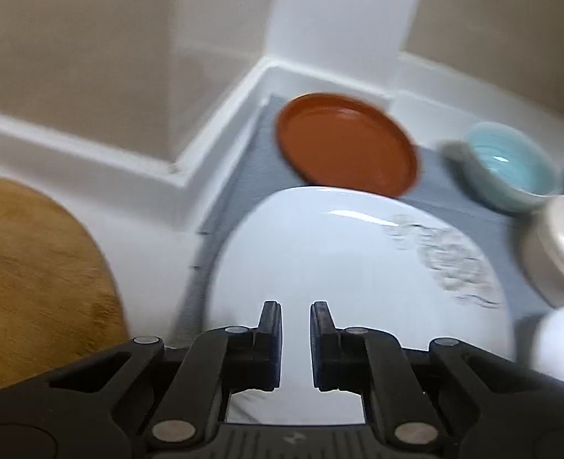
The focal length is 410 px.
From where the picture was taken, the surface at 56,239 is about ten inches away.
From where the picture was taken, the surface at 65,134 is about thirteen inches away.
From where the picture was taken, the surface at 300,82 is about sixteen inches away.
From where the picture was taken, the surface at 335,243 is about eleven inches away.
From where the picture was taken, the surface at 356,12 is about sixteen inches away.
